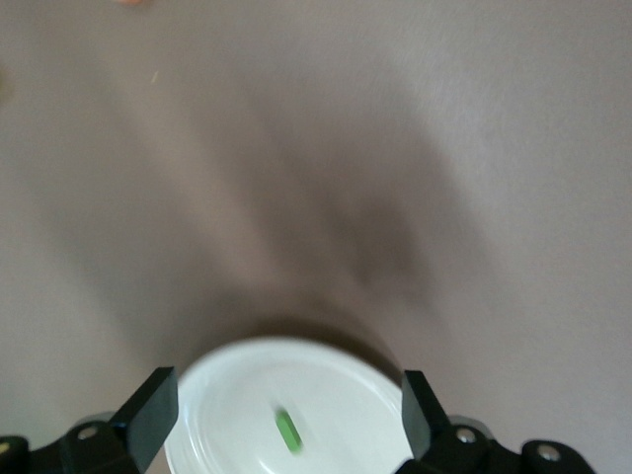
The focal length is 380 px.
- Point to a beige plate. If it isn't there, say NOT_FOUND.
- (228, 396)
